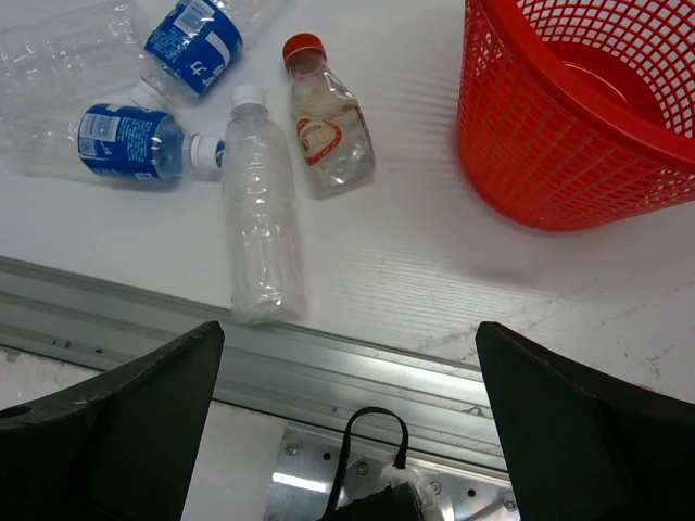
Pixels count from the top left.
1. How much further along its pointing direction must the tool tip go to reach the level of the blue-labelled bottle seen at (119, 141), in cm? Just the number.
23.3
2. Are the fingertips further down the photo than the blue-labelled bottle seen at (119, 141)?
yes
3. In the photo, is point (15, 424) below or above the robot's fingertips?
below
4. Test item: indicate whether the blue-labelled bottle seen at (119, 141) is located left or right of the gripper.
left
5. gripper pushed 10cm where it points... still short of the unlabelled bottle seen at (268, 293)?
yes
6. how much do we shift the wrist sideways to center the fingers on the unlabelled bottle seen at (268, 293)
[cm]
6.5 left
